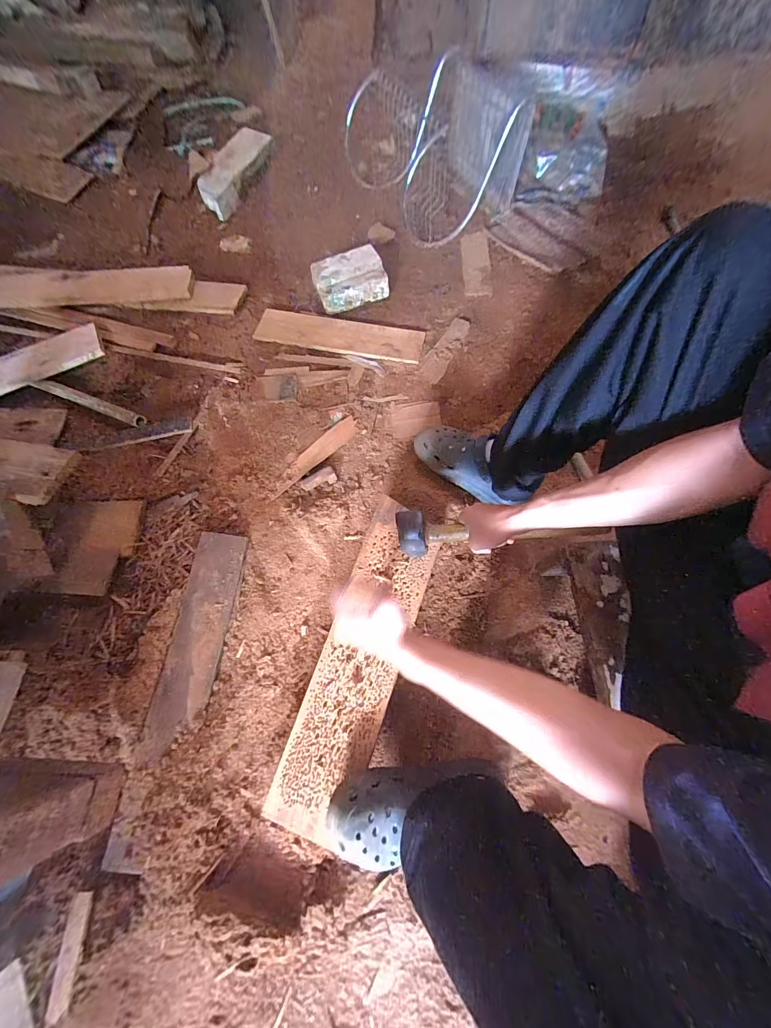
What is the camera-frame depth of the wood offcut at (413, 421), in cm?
78.0
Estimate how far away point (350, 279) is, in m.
0.85
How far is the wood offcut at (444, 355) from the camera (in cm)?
84.1
